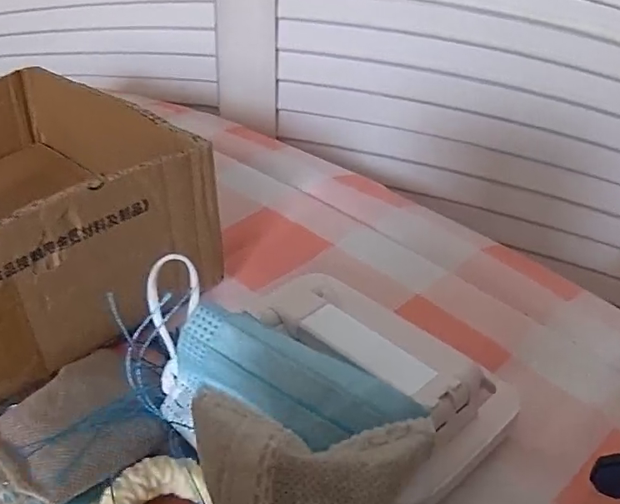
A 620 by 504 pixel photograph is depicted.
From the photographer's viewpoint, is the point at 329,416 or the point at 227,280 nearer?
the point at 329,416

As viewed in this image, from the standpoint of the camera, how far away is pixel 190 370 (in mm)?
201

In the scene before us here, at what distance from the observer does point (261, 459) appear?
12.2 cm

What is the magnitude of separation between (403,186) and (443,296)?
0.196m

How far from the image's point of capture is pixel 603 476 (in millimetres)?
185

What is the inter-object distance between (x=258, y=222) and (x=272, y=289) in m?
0.062

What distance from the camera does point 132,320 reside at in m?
0.267

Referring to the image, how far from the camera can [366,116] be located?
1.525ft

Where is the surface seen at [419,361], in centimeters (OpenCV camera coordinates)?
(4.1, 4.0, 22.5)

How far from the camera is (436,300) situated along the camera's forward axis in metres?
0.297

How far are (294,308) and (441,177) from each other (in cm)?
25.0

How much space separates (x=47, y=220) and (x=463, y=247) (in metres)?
0.217

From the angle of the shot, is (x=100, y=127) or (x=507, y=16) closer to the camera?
(x=100, y=127)

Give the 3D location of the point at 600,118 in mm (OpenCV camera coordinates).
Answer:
(199, -100, 392)

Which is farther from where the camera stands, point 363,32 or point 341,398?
point 363,32

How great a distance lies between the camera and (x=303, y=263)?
321mm

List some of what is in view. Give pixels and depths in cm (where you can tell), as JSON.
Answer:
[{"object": "cream ring", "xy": [147, 496]}, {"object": "blue face mask", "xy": [296, 369], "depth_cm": 19.1}, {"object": "white folding stand", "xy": [453, 421], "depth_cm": 21.1}]

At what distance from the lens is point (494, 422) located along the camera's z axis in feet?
0.717
